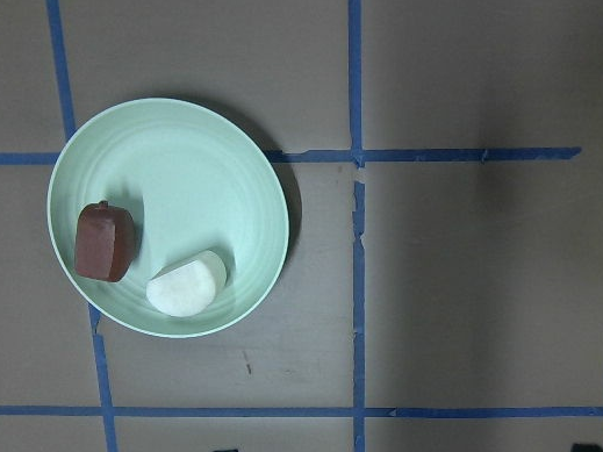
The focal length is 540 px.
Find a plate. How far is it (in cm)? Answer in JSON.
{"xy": [198, 186], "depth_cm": 45.5}
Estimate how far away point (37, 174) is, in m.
0.460
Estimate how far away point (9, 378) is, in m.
0.510
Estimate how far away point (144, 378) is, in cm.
50.7
